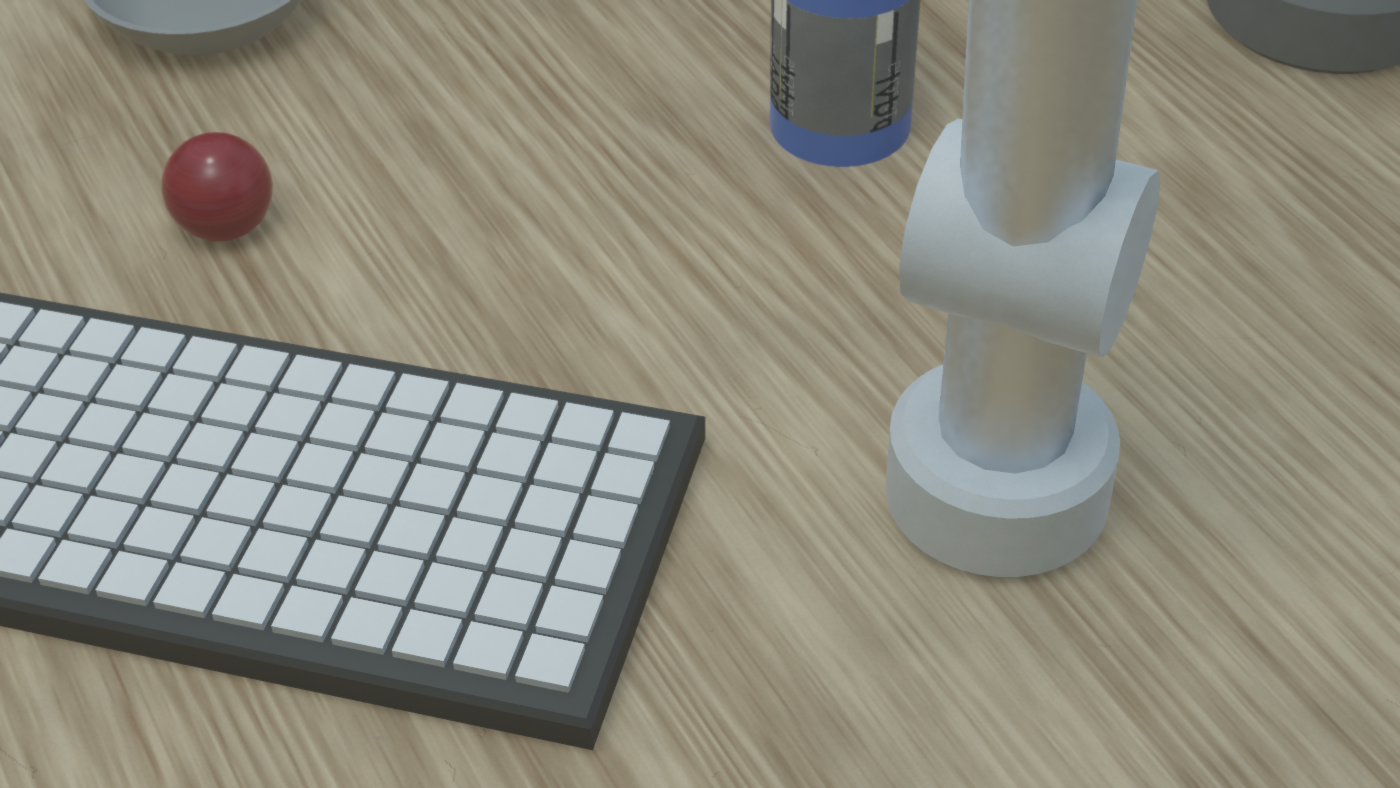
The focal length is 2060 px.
quick q: the ball at (217, 186) farther from cam than the spot at pixel (875, 628)? yes
how far is the spot at pixel (418, 210) from the ball at (217, 186) in real life
Give it in inches. 3.0 inches
Depth to the spot at pixel (2, 468), please. Give it in inches. 25.9 inches
Is the spot at pixel (186, 624) in excess of 57 inches from the lens? no
